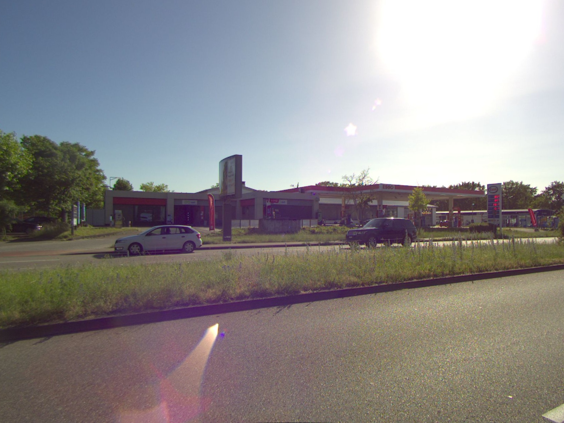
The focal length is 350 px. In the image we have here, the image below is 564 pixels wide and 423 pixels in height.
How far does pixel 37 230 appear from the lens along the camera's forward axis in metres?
26.7

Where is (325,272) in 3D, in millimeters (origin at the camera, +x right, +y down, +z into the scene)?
(850, 1147, 6766)

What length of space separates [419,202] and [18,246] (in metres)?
33.3

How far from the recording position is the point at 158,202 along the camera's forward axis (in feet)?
154

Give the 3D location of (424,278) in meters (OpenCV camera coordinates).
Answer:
(3.11, 1.40, 7.45)

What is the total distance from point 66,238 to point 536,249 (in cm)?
2514

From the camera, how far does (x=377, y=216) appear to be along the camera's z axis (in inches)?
1962

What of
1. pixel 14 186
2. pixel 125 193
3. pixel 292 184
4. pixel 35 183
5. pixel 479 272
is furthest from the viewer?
pixel 292 184

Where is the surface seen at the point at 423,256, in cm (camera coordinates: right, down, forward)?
(375, 114, 906)

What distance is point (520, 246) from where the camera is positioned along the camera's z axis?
1111cm

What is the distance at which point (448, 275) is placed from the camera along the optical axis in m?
7.90

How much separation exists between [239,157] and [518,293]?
779 inches

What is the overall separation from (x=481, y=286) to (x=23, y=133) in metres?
51.9

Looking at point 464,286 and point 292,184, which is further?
point 292,184

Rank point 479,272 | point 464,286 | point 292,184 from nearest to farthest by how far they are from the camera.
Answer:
1. point 464,286
2. point 479,272
3. point 292,184

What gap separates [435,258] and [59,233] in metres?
26.3

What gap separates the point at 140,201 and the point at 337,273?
143ft

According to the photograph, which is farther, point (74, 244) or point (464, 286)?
point (74, 244)

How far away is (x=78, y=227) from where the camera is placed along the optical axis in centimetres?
2781

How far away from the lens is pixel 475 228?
1420 inches

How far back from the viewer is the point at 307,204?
159 ft

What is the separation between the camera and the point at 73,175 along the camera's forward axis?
28496mm

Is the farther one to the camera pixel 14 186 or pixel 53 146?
pixel 53 146
